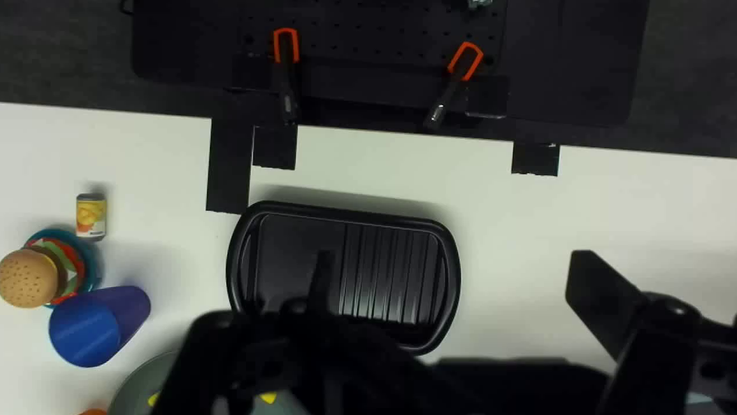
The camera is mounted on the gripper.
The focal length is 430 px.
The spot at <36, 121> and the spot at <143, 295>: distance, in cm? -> about 24.4 cm
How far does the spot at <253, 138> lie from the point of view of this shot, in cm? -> about 49.3 cm
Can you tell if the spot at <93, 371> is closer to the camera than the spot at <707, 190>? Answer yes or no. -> no
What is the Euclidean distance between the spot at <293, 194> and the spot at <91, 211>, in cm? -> about 23.2 cm
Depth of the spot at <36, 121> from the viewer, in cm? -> about 51.0 cm
